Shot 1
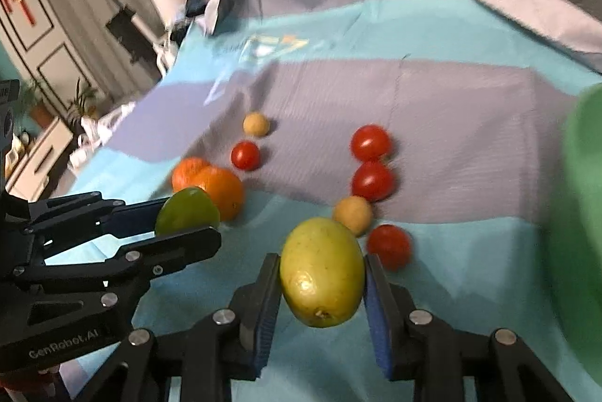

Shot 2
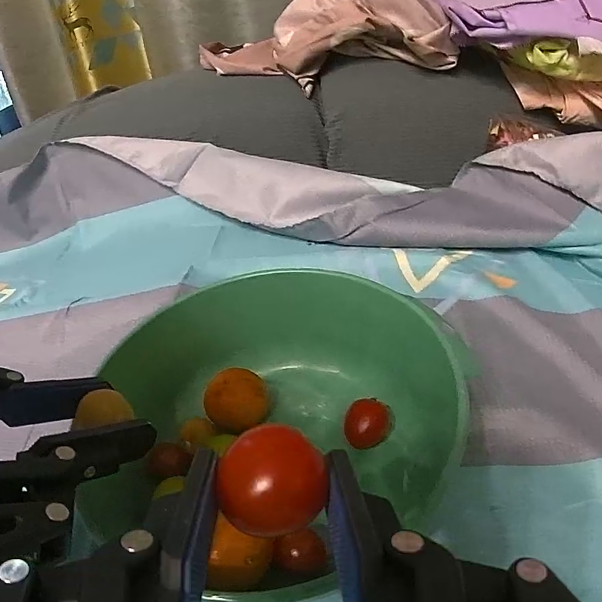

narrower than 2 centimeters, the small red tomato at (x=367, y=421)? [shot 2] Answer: No
